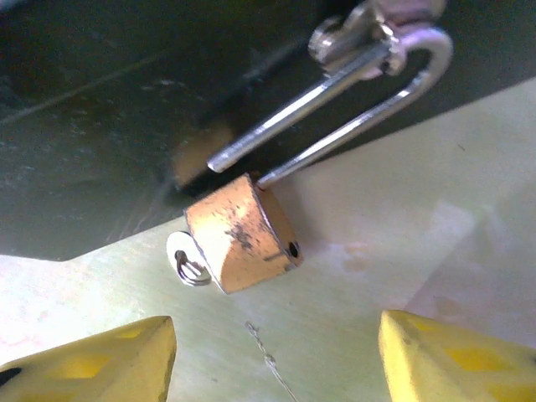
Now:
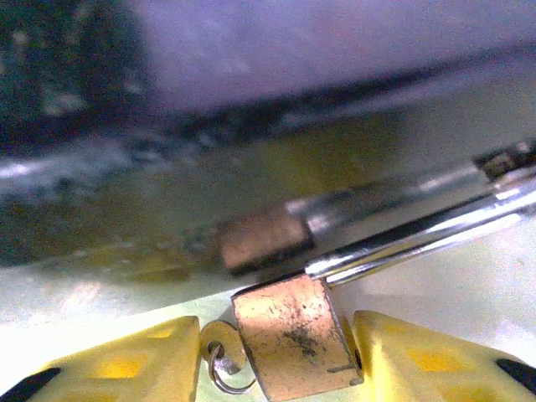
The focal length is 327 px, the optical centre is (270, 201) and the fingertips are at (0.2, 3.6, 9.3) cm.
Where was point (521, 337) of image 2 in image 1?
[457, 215]
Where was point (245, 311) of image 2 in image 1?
[195, 218]
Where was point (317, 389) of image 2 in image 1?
[259, 277]
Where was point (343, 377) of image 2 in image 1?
[278, 264]
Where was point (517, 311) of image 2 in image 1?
[455, 193]
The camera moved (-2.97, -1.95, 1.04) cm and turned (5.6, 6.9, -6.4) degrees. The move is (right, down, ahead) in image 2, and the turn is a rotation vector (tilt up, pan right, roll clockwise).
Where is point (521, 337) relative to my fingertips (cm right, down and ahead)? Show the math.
In image 1: (457, 215)
Lens distortion: small
Corrected for the turn = (457, 215) rotated by (-5.6, -6.9, 6.4) degrees = (405, 263)
Shift in x = 405 − 521 = -116 px
Pixels from centre = 405 − 270 = 135 px
Depth = (focal length × move right − pixels from centre × move ahead) ÷ shift = (327 × (-2.97) − 135 × 1.04) ÷ (-116) = (-971.19 − 140.4) ÷ (-116) = -1111.59 ÷ (-116) = 9.6 cm
Right of the camera = (x − centre x) × depth ÷ focal length = (521 − 270) × 9.6 ÷ 327 = 7.4 cm
Down from the camera = (y − centre y) × depth ÷ focal length = (337 − 201) × 9.6 ÷ 327 = 4.0 cm
Offset = (right, down, depth) − fingertips = (7.4, 4.0, 9.6) − (0.2, 3.6, 9.3) = (7.2, 0.4, 0.3) cm
Between the fingers? no
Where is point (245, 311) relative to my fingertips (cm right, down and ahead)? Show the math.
In image 1: (195, 218)
Lens distortion: small
Corrected for the turn = (195, 218) rotated by (-5.6, -6.9, 6.4) degrees = (148, 240)
Shift in x = 148 − 245 = -97 px
Pixels from centre = 148 − 270 = -122 px
Depth = (focal length × move right − pixels from centre × move ahead) ÷ shift = (327 × (-2.97) − (-122) × 1.04) ÷ (-97) = (-971.19 − (-126.88)) ÷ (-97) = -844.31 ÷ (-97) = 8.7 cm
Right of the camera = (x − centre x) × depth ÷ focal length = (245 − 270) × 8.7 ÷ 327 = -0.7 cm
Down from the camera = (y − centre y) × depth ÷ focal length = (311 − 201) × 8.7 ÷ 327 = 2.9 cm
Offset = (right, down, depth) − fingertips = (-0.7, 2.9, 8.7) − (0.2, 3.6, 9.3) = (-0.9, -0.7, -0.6) cm
Between the fingers? yes
